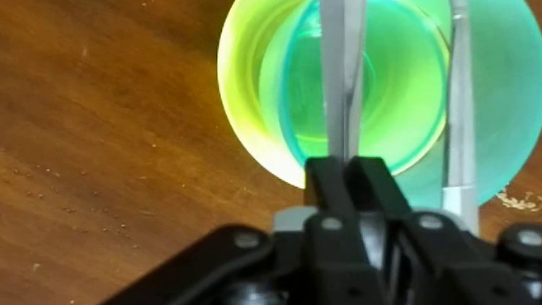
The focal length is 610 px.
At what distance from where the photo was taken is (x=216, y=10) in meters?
0.32

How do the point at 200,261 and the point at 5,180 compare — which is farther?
the point at 5,180

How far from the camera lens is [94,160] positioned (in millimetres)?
314

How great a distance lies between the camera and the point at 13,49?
30.3 centimetres

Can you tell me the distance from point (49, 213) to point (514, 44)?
0.774 ft

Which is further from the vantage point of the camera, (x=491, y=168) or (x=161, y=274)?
(x=491, y=168)

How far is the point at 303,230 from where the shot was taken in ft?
0.42

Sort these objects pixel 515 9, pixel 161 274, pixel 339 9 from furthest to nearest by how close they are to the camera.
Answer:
pixel 515 9 → pixel 339 9 → pixel 161 274

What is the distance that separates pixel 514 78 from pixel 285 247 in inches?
4.46

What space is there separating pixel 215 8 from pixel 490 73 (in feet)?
0.53

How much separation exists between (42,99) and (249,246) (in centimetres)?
22.6

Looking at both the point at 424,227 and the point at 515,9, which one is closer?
the point at 424,227

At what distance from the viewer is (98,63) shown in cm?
31.0

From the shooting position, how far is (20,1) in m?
0.30

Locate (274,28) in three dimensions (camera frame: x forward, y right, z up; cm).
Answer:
(28.8, 0.1, 6.0)

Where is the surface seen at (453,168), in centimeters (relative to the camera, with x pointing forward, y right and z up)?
(19.8, 5.8, -0.5)

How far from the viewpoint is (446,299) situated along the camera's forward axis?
10.5cm

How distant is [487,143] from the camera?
8.04 inches

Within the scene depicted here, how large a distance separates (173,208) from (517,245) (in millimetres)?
225

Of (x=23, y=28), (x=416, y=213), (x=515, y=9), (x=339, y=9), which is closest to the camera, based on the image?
(x=416, y=213)

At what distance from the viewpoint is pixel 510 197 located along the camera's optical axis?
35.4cm

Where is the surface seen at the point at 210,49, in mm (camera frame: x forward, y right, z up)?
(318, -32, 55)
